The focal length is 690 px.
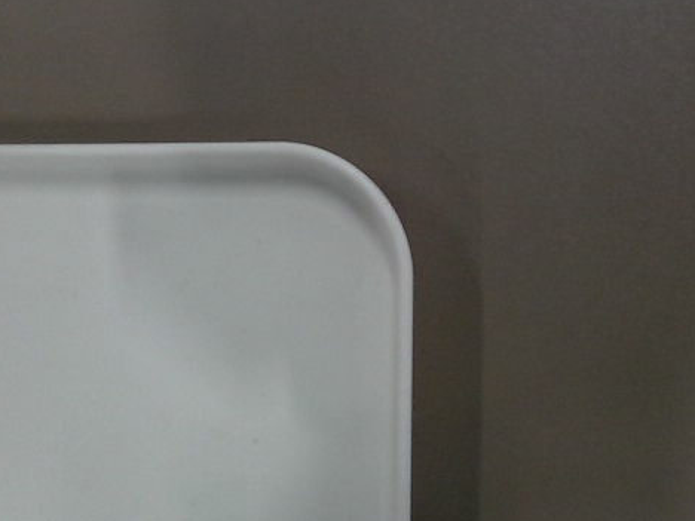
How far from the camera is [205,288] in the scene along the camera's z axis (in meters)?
0.194

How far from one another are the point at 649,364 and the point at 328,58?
0.118 meters

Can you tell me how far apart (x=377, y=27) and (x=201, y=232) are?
75 mm

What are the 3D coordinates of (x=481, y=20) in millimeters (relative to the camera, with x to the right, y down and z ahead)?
(35, -63, 175)

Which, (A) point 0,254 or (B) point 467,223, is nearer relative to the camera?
(B) point 467,223

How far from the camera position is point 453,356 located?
0.187 metres

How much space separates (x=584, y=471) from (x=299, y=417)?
0.078 metres

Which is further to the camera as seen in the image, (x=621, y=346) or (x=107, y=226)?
(x=107, y=226)

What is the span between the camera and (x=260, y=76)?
0.193 m

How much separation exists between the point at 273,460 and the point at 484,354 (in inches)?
2.53

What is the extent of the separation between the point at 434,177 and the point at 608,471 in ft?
0.297

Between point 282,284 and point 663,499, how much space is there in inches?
4.54

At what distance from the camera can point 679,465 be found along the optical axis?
175 mm

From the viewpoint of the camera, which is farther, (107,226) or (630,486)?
(107,226)

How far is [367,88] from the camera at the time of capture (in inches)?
7.28

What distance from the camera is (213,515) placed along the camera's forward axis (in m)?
0.194

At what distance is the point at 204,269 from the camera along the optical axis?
194 mm

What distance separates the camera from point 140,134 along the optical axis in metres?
0.204

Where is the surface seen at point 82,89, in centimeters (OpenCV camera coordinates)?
(-7.9, -5.1, 20.8)

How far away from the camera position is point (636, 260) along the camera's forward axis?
172mm

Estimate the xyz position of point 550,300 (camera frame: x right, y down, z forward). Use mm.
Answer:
(53, 11, 179)
